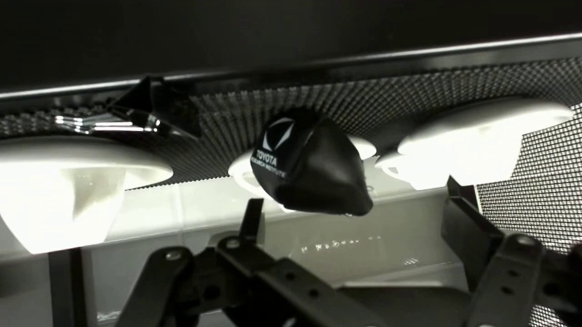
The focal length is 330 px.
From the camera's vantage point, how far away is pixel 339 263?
1.668 feet

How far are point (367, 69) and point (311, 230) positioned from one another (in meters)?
0.393

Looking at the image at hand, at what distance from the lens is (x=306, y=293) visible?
3.29 inches

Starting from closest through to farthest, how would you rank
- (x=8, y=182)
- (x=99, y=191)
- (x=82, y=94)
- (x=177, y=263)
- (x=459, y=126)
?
(x=177, y=263)
(x=82, y=94)
(x=8, y=182)
(x=99, y=191)
(x=459, y=126)

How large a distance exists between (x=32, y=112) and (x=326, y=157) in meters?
0.125

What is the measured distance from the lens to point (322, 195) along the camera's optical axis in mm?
168

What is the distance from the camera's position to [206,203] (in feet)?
1.572

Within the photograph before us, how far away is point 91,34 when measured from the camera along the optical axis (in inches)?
4.95

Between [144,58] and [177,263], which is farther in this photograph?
[144,58]

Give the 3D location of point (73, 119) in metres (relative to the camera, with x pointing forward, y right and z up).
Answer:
(0.137, -0.090, 0.019)

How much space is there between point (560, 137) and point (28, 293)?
0.666 metres

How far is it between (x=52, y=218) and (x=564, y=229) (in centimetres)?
50.5

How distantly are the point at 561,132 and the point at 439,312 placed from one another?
0.417 m

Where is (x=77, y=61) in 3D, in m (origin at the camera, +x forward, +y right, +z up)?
(0.124, -0.080, 0.039)

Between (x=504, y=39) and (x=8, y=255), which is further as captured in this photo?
(x=8, y=255)

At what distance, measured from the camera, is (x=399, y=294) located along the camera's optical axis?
0.092 m

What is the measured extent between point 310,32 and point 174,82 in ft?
0.186

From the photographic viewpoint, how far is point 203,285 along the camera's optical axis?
0.112 meters

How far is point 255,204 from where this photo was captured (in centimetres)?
14.5

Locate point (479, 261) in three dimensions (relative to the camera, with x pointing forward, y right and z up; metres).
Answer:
(0.129, 0.073, -0.038)

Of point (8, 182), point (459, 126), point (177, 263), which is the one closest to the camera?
point (177, 263)

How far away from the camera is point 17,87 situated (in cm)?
12.2
